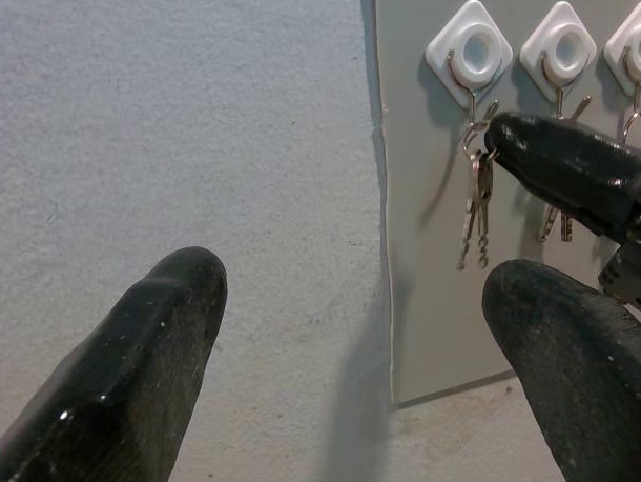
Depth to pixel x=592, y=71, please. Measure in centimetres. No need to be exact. 25 centimetres
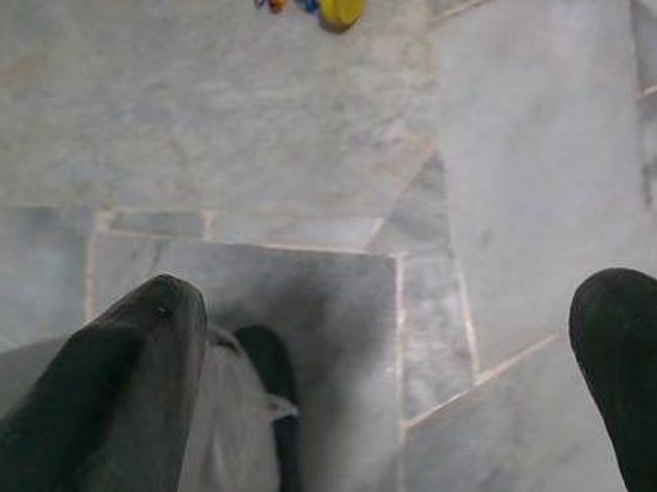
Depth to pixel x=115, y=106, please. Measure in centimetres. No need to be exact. 67 centimetres
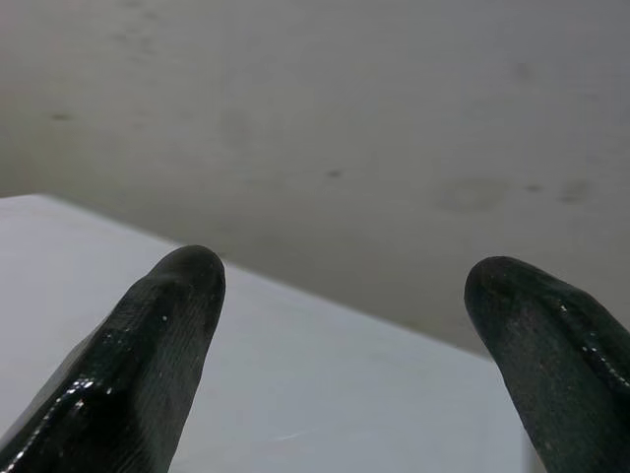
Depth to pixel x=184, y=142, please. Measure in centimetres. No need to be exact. 79 centimetres
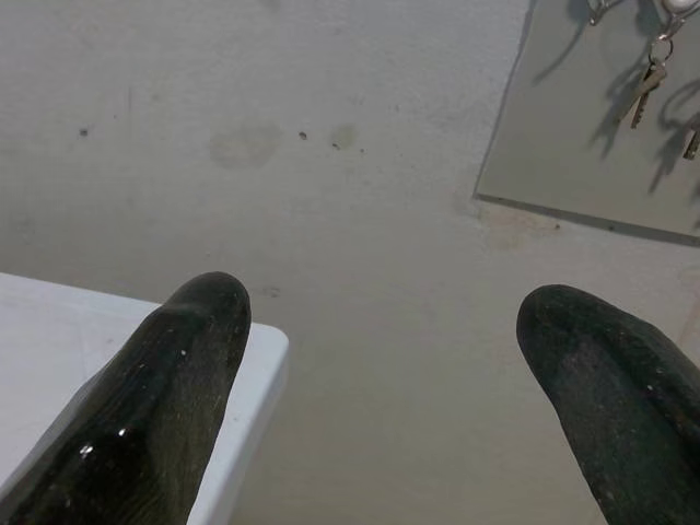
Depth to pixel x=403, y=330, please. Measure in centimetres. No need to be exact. 53 centimetres
